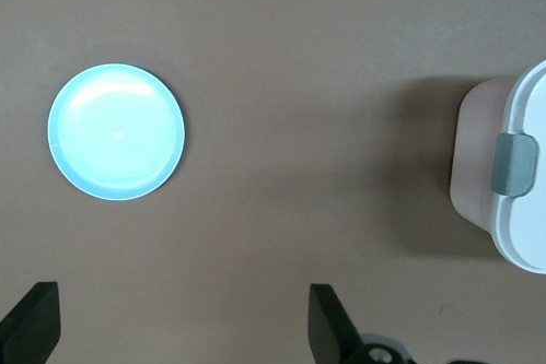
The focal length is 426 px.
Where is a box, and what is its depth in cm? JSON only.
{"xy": [530, 165], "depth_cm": 43.7}
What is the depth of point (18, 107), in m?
0.59
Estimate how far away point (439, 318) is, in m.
0.62
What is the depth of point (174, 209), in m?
0.60
